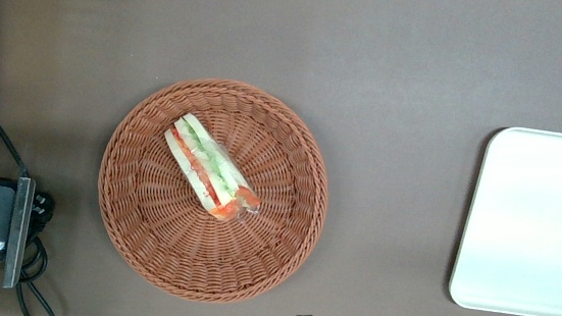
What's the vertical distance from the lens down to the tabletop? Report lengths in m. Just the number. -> 0.544
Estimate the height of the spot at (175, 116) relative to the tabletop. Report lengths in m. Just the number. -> 0.021
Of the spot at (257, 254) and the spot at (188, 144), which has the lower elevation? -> spot at (257, 254)
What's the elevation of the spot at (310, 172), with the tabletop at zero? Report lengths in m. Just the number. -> 0.051
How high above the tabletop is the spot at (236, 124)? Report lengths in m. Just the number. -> 0.015
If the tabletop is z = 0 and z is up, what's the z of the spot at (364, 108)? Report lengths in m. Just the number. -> 0.000
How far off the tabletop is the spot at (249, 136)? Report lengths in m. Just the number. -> 0.016
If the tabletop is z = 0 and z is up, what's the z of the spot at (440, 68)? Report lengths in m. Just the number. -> 0.000
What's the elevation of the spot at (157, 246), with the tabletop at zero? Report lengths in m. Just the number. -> 0.019
